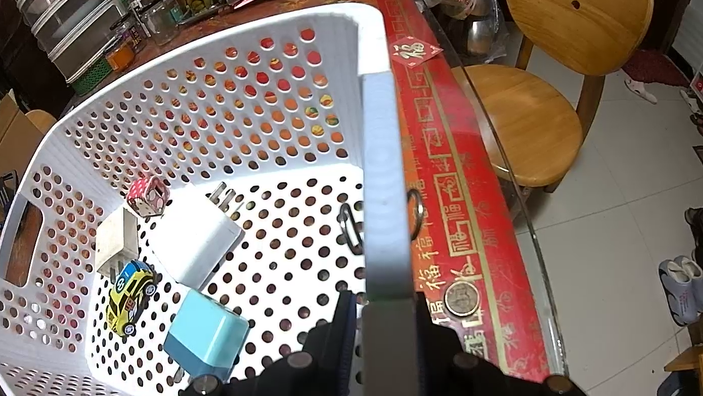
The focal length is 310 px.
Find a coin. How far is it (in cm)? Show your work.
Location: (460, 298)
Opposite edges: (461, 280), (461, 317)
Apparent size = 317 − 280 = 37 px
Physical size ≈ 2.3 cm
Distance from the camera = focal length × physical size / apparent size = 310 × 2.3 / 37 = 19.3 cm
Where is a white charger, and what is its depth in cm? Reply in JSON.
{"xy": [194, 234], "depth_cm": 19.4}
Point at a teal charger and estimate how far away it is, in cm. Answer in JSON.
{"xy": [205, 337], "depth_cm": 16.7}
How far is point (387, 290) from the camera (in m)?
0.066
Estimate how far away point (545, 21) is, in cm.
67.9
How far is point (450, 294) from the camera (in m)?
0.188
